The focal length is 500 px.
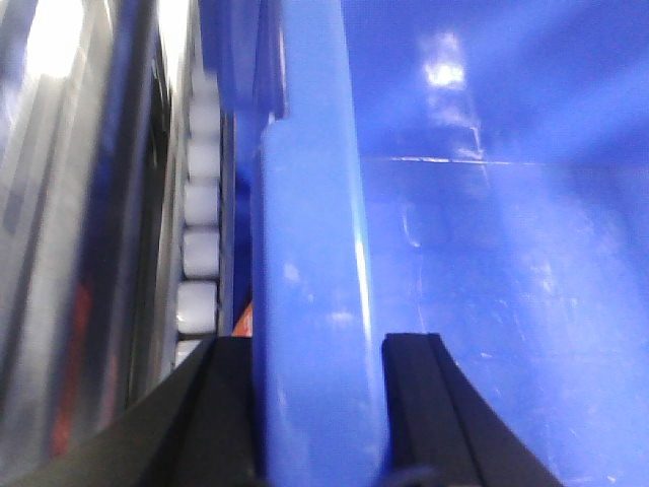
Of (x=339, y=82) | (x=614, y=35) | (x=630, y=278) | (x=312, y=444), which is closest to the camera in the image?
(x=312, y=444)

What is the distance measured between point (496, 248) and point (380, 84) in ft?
0.405

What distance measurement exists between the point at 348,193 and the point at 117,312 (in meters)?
0.249

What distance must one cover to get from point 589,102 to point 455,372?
0.822 feet

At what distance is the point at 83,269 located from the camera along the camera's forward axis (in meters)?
0.298

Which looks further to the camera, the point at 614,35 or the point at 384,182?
the point at 384,182

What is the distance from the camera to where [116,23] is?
37.5 cm

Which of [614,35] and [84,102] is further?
[84,102]

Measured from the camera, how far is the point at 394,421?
3.23 inches

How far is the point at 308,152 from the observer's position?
9.9 centimetres

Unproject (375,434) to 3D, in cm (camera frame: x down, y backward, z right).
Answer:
(3.3, -8.0, 1.0)

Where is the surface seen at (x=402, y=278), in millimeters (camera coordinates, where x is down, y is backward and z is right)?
(32, -287, 51)

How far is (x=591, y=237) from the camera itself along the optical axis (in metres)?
0.319

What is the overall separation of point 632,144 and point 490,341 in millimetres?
160

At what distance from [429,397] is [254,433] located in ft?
0.096

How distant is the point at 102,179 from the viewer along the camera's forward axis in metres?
0.323

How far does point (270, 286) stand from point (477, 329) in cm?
22.5

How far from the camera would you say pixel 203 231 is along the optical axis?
0.329m

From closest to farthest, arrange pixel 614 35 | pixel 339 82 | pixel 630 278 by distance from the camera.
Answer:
pixel 339 82 → pixel 614 35 → pixel 630 278

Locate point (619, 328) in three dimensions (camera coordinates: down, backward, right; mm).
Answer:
(62, -297, 179)

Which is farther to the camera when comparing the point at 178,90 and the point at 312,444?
the point at 178,90

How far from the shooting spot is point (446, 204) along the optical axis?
0.311 m

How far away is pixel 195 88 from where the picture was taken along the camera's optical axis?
37.6 cm
